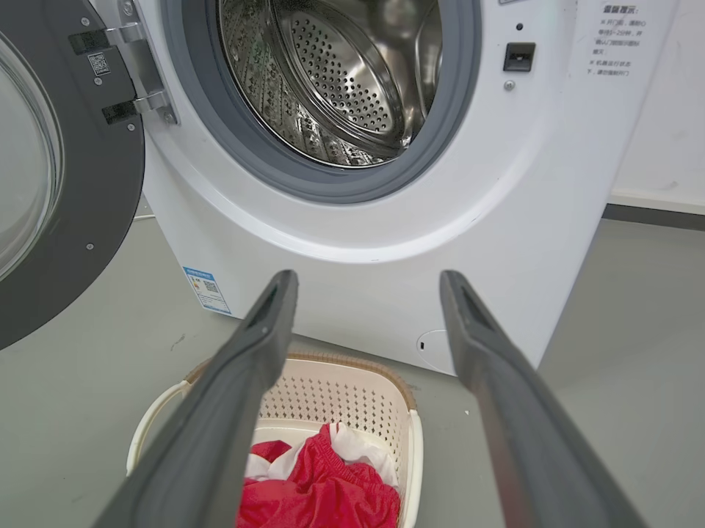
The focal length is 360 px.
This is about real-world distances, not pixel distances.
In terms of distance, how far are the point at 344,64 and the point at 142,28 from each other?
39.7cm

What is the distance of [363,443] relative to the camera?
0.521 m

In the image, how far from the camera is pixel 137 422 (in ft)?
1.952

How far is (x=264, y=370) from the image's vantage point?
0.085 m

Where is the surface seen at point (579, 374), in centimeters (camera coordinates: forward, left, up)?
(59.1, -37.6, -18.4)

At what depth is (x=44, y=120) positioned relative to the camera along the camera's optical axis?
35.5 centimetres

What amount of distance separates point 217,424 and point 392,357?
0.557 m

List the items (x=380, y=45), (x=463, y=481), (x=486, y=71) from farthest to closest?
(x=380, y=45) → (x=463, y=481) → (x=486, y=71)

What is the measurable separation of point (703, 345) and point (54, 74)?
99.8cm

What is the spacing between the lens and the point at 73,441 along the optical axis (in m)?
0.579

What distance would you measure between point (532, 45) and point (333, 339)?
0.495 metres

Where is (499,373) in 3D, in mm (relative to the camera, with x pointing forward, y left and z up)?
(76, -31, -23)

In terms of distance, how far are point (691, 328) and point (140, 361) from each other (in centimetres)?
102.5

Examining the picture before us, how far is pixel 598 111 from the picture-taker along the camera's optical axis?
277 mm

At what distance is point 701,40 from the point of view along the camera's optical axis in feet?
2.079

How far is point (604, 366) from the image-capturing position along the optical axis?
597 mm

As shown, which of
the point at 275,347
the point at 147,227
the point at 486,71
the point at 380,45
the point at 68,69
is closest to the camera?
the point at 275,347

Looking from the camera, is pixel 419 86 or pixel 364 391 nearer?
pixel 364 391

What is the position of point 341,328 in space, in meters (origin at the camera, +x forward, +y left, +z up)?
(0.601, 0.020, -0.107)

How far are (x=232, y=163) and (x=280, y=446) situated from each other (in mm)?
390

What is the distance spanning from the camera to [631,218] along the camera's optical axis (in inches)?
34.53

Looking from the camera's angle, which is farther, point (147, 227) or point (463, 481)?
point (147, 227)

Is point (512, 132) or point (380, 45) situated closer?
point (512, 132)
